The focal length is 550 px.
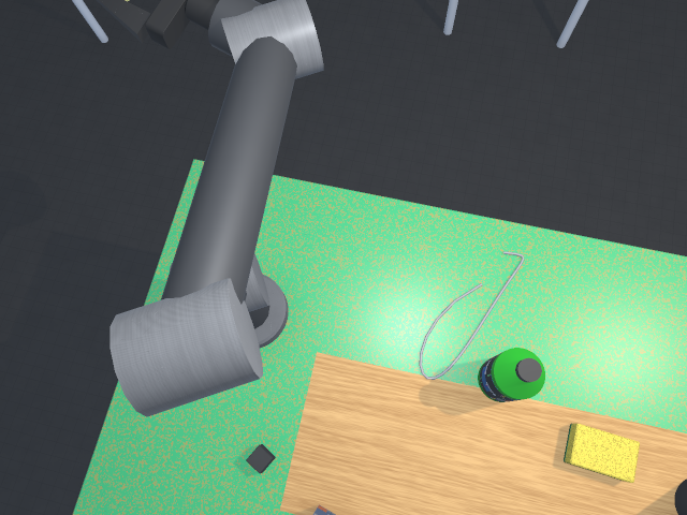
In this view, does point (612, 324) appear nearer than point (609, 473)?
No

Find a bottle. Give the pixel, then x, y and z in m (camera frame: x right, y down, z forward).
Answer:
(512, 376), at (0.223, 0.157, 0.722)

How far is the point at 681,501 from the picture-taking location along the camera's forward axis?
0.782m

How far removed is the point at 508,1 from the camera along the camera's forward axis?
189.7cm

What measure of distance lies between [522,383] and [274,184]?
531 mm

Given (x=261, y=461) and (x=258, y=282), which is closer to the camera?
(x=258, y=282)

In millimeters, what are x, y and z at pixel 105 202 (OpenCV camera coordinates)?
(-760, -177, 1747)

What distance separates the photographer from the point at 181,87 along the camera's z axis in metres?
1.857

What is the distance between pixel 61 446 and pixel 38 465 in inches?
3.03

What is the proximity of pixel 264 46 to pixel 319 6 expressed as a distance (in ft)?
4.760

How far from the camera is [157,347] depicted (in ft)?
1.440

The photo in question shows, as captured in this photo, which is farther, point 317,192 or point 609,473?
point 317,192

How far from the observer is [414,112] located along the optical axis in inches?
70.45

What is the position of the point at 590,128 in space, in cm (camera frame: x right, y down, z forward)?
(78.9, -41.3, 174.4)

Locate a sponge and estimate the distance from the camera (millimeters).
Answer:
[601,452], 792 millimeters

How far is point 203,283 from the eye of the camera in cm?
47.5

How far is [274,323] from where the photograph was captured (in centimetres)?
86.6

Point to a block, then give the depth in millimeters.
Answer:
[260,458], 815 millimeters

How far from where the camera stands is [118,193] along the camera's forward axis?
69.04 inches

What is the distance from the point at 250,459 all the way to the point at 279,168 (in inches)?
43.61
